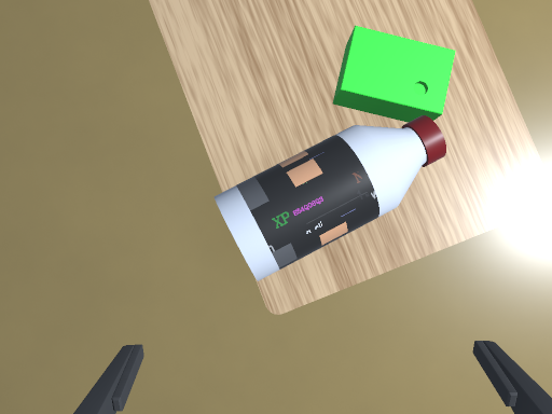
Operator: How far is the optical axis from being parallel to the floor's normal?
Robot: 5°
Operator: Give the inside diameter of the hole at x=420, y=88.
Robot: 9mm
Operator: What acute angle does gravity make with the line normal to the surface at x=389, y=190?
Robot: 36°
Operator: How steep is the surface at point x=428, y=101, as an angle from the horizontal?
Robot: 0°
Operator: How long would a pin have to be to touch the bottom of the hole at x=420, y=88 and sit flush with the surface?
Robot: 5mm
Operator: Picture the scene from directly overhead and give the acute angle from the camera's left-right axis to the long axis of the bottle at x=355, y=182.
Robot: 28°
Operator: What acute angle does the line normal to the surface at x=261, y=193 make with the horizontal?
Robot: 58°
